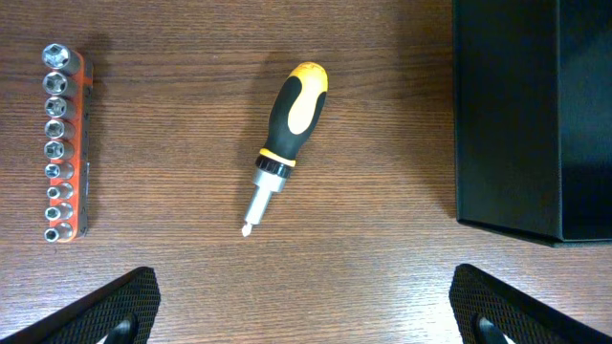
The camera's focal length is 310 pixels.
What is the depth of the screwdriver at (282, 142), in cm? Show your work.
True size ≈ 12.1 cm
Edges: (243, 235), (317, 63)
Size in pixels = √((317 - 243)² + (235 - 63)²) = 187 px
Depth = focal length · true size / size in pixels = 310 · 12.1 / 187 = 20.1 cm
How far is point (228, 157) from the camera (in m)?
0.21
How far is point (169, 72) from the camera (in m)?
0.21
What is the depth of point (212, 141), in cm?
21.2
